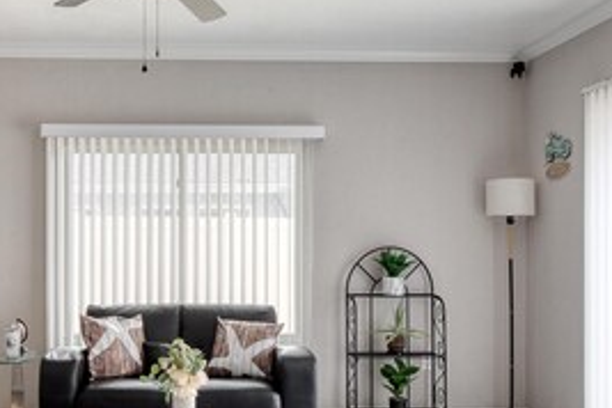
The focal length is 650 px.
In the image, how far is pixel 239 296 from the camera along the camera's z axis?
15.4ft

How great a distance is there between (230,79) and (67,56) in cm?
120

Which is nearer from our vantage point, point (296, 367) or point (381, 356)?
point (296, 367)

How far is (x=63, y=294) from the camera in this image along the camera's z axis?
14.6 ft

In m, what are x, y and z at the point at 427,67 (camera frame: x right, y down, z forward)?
(0.85, -1.00, 5.06)

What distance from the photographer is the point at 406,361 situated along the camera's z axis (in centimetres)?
490

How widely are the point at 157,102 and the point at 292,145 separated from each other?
41.2 inches

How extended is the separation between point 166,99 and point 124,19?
2.67 feet

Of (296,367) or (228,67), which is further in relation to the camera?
(228,67)

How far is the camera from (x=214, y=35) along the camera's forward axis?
4.50 metres

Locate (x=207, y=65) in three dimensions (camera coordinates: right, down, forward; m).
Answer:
(-0.75, -1.02, 4.82)

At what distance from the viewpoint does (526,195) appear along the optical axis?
4.74 meters

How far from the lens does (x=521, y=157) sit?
5104mm

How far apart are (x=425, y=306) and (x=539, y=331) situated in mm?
781

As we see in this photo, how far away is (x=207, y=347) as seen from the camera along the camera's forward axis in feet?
14.3

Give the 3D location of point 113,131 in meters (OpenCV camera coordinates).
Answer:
(-1.39, -0.51, 4.53)

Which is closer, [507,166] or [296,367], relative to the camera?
[296,367]

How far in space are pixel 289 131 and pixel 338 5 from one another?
103cm

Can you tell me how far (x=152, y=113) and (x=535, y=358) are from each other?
327 cm

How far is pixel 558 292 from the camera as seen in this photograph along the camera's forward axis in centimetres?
462

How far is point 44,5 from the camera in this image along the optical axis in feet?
12.4
